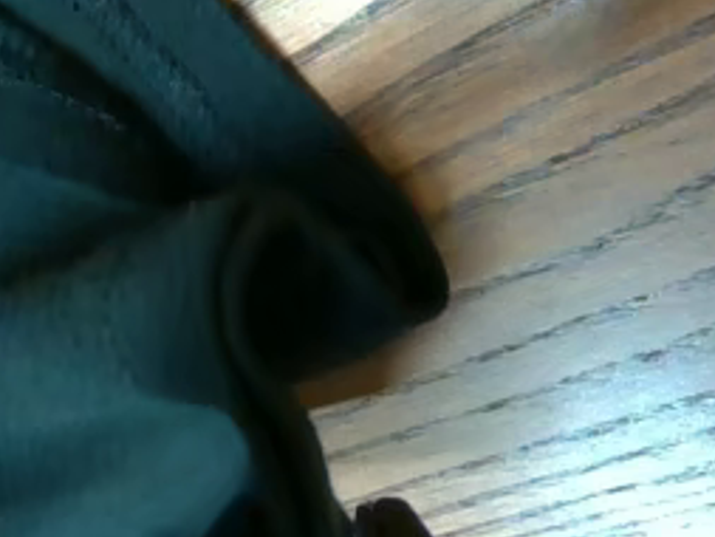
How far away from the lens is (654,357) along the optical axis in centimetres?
12.8

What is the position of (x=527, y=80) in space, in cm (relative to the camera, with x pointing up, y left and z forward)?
(2.4, -2.1, 11.5)

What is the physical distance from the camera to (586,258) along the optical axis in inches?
4.89

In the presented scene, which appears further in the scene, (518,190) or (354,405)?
(354,405)

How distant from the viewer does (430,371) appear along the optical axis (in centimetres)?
14.0

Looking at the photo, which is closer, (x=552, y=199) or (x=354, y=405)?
(x=552, y=199)

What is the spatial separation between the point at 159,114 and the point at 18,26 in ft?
0.079

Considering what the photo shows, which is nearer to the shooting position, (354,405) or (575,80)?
(575,80)

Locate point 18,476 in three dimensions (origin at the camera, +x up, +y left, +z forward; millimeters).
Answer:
(-37, 60, 162)

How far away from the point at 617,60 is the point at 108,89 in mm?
69

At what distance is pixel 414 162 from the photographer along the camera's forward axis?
124 millimetres

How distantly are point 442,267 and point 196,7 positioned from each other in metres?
0.049

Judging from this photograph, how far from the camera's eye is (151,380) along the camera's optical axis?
0.137 meters

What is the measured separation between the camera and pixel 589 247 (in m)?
0.123

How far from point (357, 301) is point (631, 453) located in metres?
0.046

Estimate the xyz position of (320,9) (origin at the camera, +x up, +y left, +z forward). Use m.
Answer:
(0.034, 0.005, 0.118)

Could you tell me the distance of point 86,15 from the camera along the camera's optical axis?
0.124 meters

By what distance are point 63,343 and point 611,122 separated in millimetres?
86

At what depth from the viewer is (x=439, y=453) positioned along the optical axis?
146 mm

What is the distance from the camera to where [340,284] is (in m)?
0.128

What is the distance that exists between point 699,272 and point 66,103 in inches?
3.54
